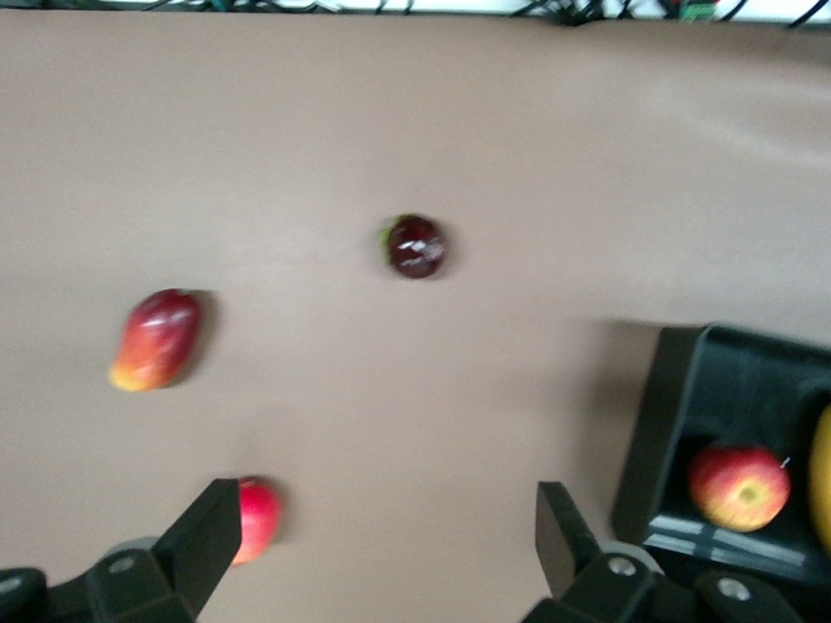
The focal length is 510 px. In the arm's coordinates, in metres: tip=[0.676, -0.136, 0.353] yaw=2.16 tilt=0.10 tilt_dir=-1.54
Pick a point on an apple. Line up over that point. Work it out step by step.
Apple: at (740, 483)
Where the gripper would land: (438, 364)
Error right in the image ≈ 0.266 m
Error up in the image ≈ -0.099 m
Image right, in the arm's axes = (cos(yaw), sin(yaw)) = (cos(2.16), sin(2.16)) = (-0.556, 0.831)
Image up, in the arm's axes = (-sin(yaw), cos(yaw)) = (-0.831, -0.556)
Move = error right * image right + error up * image up = 0.266 * (-0.556, 0.831) + (-0.099) * (-0.831, -0.556) = (-0.066, 0.276) m
New position = tip + move = (0.676, -0.136) + (-0.066, 0.276) = (0.610, 0.140) m
Length of the move = sqrt((-0.066)^2 + 0.276^2) = 0.284 m
Lined up to begin with (within 0.02 m)? 0.284 >= 0.02, so no
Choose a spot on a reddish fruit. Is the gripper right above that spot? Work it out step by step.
Reddish fruit: at (162, 327)
Where the gripper would land: (438, 364)
Error right in the image ≈ -0.264 m
Error up in the image ≈ 0.046 m
Image right, in the arm's axes = (cos(yaw), sin(yaw)) = (cos(2.16), sin(2.16)) = (-0.556, 0.831)
Image up, in the arm's axes = (-sin(yaw), cos(yaw)) = (-0.831, -0.556)
Move = error right * image right + error up * image up = -0.264 * (-0.556, 0.831) + 0.046 * (-0.831, -0.556) = (0.109, -0.245) m
New position = tip + move = (0.676, -0.136) + (0.109, -0.245) = (0.785, -0.381) m
Length of the move = sqrt(0.109^2 + (-0.245)^2) = 0.268 m
Lined up (within 0.02 m)? 0.268 >= 0.02, so no
